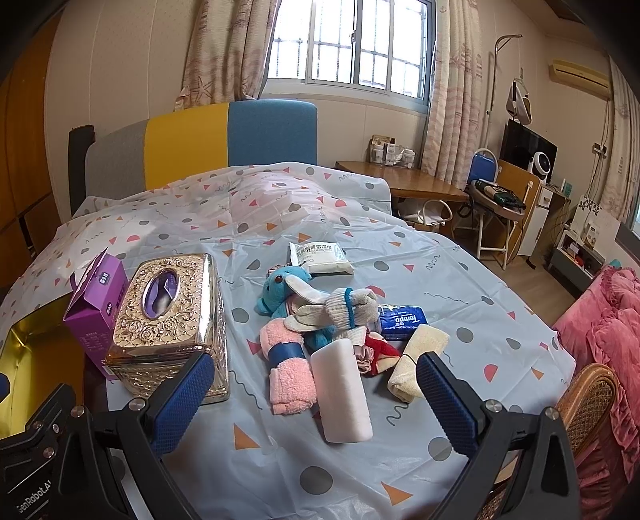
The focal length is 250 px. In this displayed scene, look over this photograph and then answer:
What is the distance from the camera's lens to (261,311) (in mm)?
366

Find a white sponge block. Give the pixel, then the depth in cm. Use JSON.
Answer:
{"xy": [340, 395], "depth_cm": 20.5}

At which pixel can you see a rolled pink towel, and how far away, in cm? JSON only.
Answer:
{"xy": [286, 367], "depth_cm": 24.9}

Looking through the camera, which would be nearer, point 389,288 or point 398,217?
point 389,288

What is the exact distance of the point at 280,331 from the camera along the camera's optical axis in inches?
11.64

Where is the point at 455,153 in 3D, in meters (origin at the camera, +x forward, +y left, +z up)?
(1.166, -0.848, 0.758)

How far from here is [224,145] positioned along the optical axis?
2.807 ft

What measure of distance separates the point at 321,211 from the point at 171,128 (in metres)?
0.81

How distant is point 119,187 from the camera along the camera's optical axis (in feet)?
2.57

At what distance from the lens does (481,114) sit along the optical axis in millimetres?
1121

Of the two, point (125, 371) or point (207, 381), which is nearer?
point (207, 381)

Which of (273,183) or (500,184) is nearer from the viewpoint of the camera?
(273,183)

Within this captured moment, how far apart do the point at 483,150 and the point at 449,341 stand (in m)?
1.78

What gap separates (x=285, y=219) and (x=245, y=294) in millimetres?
239

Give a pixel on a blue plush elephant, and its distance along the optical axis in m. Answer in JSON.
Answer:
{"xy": [282, 288], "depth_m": 0.332}

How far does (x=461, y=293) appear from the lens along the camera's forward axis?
0.43 meters

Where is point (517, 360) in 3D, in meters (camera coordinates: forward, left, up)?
(0.287, -0.335, -0.134)

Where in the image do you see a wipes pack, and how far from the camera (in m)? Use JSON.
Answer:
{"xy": [320, 254], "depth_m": 0.445}

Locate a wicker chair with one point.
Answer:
[588,404]

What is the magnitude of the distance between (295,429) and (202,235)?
0.53 m

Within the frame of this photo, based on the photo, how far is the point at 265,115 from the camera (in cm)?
85.6

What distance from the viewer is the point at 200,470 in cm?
17.2

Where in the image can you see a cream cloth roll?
(416, 362)
